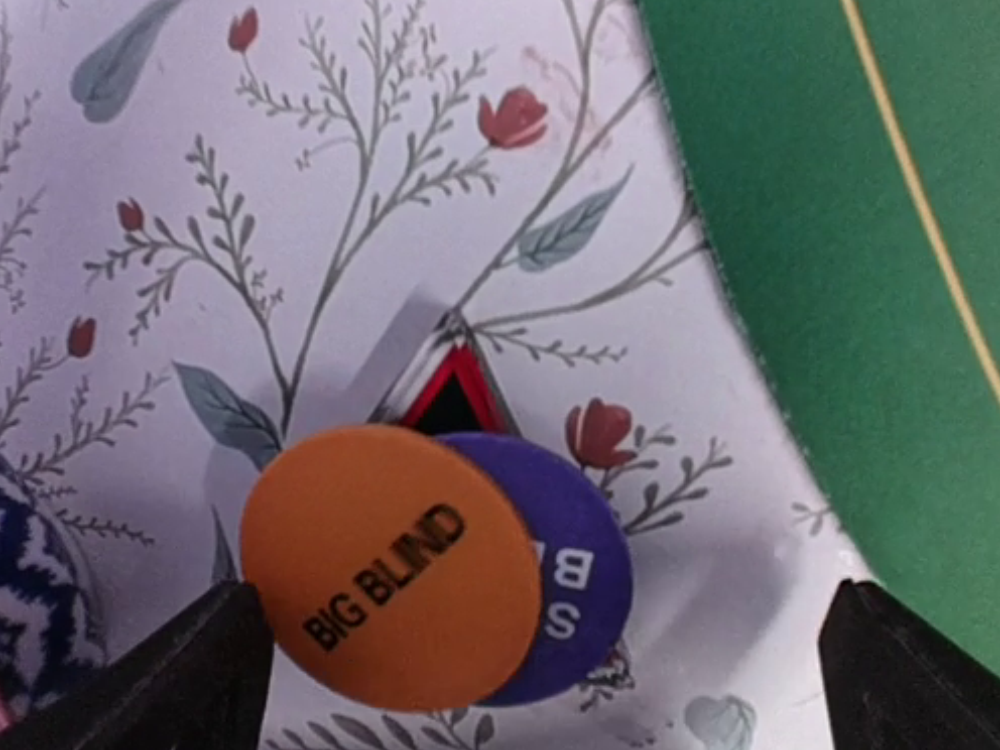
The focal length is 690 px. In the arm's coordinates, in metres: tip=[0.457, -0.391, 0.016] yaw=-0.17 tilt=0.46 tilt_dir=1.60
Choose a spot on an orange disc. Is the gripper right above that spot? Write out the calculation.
Orange disc: at (390, 559)
Where the gripper would land: (545, 627)
Gap right in the picture ≈ -0.022 m
Gap up in the picture ≈ 0.011 m
Picture right, in the arm's axes = (cos(yaw), sin(yaw)) = (cos(-0.17), sin(-0.17)) = (0.986, -0.169)
Picture up, in the arm's axes = (-sin(yaw), cos(yaw)) = (0.169, 0.986)
Move = gap right * picture right + gap up * picture up = -0.022 * (0.986, -0.169) + 0.011 * (0.169, 0.986) = (-0.020, 0.015) m
Goal = tip + move = (0.457, -0.391) + (-0.020, 0.015) = (0.437, -0.376) m
Length of the move = sqrt((-0.020)^2 + 0.015^2) = 0.025 m
Lined up (within 0.02 m)? 0.025 >= 0.02, so no
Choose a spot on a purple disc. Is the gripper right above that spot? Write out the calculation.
Purple disc: at (585, 569)
Where the gripper would land: (545, 627)
Gap right in the picture ≈ 0.006 m
Gap up in the picture ≈ 0.009 m
Picture right, in the arm's axes = (cos(yaw), sin(yaw)) = (cos(-0.17), sin(-0.17)) = (0.986, -0.169)
Picture up, in the arm's axes = (-sin(yaw), cos(yaw)) = (0.169, 0.986)
Move = gap right * picture right + gap up * picture up = 0.006 * (0.986, -0.169) + 0.009 * (0.169, 0.986) = (0.007, 0.008) m
Goal = tip + move = (0.457, -0.391) + (0.007, 0.008) = (0.464, -0.383) m
Length of the move = sqrt(0.007^2 + 0.008^2) = 0.011 m
Lined up (within 0.02 m)? 0.011 < 0.02, so yes
